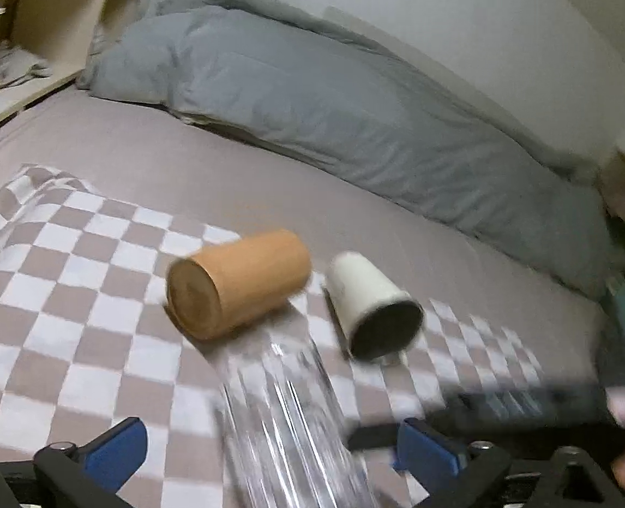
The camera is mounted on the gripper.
The camera's distance to the spot at (597, 243) is greater than its distance to the spot at (172, 114) by 46 cm.
The camera's distance to the spot at (410, 120) is greater than its distance to the spot at (49, 326) by 85 cm.
The camera's distance to the spot at (133, 41) is greater than its distance to the spot at (152, 203) by 22 cm.
The estimated depth of the spot at (510, 378) from the camera is 50 cm.
The vector from the spot at (172, 114) to the spot at (49, 326) has a length of 76 cm.
A string stretched from the spot at (152, 203) to the spot at (597, 243) would measure 159 cm.
As the crow flies, the spot at (410, 120) to the spot at (133, 41) is 76 cm.
